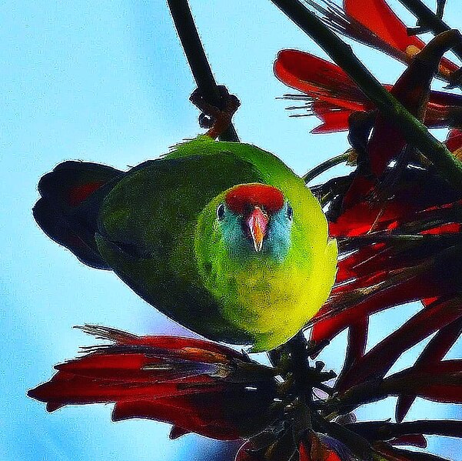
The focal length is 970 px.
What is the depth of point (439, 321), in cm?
29.1
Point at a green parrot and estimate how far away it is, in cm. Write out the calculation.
Location: (202, 237)
Opposite edges: (38, 186), (334, 278)
Size in the image = √((334 − 38)² + (278 − 186)²) = 310 px
True size ≈ 9.2 cm
Depth = focal length × true size ÷ size in the image = 970 × 9.2 ÷ 310 = 28.8 cm
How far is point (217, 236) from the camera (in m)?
0.270
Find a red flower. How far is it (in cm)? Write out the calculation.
Location: (167, 384)
Opposite edges: (56, 368), (275, 395)
Size in the image = √((275 − 56)² + (395 − 368)²) = 221 px
True size ≈ 6.5 cm
Depth = focal length × true size ÷ size in the image = 970 × 6.5 ÷ 221 = 28.5 cm
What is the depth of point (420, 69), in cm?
25.6
